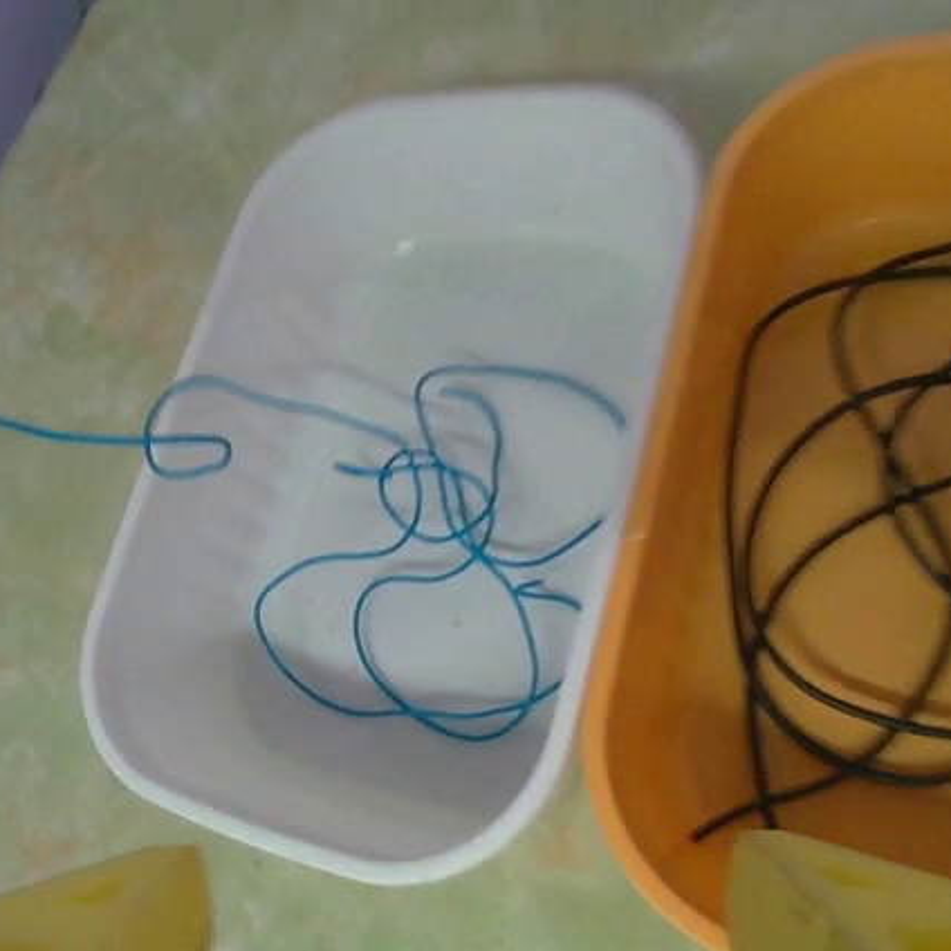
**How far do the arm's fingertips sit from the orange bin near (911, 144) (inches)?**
Around 10.4 inches to the orange bin near (911, 144).

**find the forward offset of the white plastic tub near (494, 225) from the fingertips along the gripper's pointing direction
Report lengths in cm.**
Looks like 28.6 centimetres.

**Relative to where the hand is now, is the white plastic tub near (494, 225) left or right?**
It's right for the white plastic tub near (494, 225).

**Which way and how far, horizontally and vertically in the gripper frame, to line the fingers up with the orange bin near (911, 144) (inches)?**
It's 5.3 inches right and 2.8 inches up in the gripper's frame.

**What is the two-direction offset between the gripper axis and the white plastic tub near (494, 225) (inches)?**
Move 0.6 inches right and 1.6 inches up.

